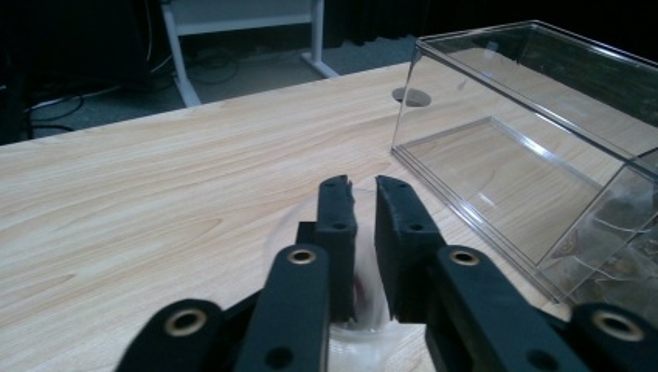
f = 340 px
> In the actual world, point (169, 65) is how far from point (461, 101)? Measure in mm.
~1768 mm
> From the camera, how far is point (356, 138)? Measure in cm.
I'd estimate 35 cm.
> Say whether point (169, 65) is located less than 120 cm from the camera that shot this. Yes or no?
no
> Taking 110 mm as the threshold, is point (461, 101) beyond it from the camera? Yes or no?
yes
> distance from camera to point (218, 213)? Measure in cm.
It's 26 cm away.
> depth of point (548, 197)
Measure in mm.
I'd say 207 mm.
